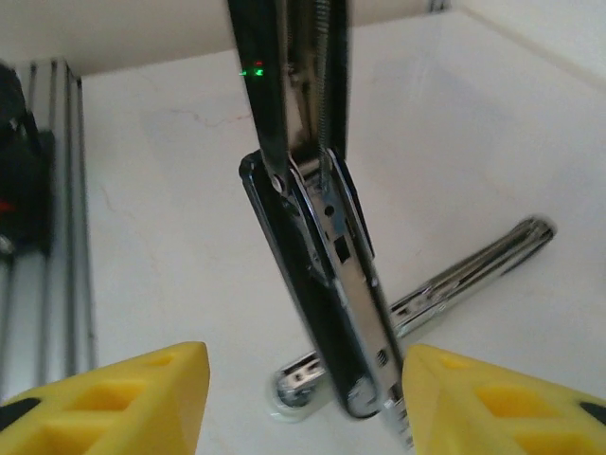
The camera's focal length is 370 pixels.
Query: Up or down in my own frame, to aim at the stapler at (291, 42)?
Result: up
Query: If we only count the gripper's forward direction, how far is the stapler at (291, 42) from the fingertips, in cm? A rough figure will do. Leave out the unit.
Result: 4
